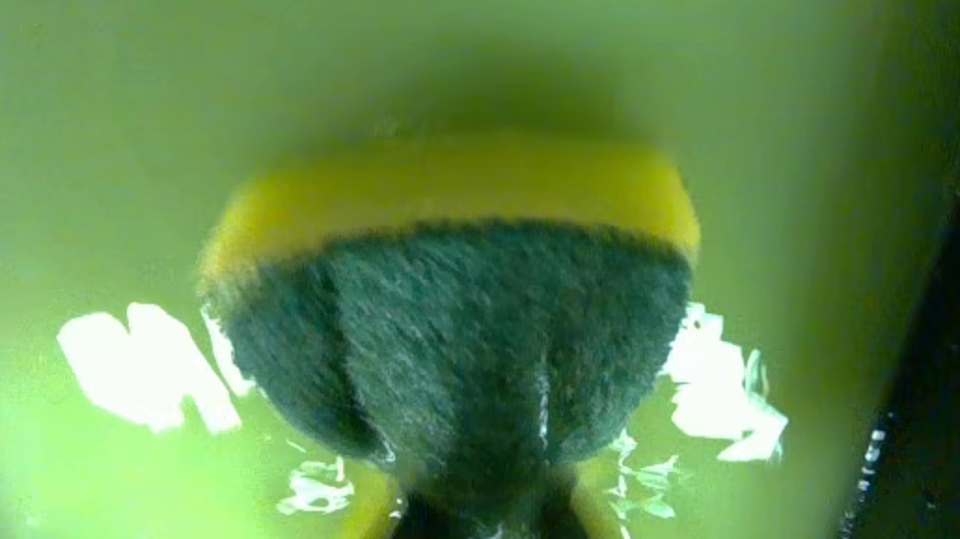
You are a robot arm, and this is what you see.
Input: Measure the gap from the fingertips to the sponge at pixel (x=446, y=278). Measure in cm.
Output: Distance is 3.9 cm.
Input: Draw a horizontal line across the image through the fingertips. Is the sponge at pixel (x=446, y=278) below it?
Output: No.
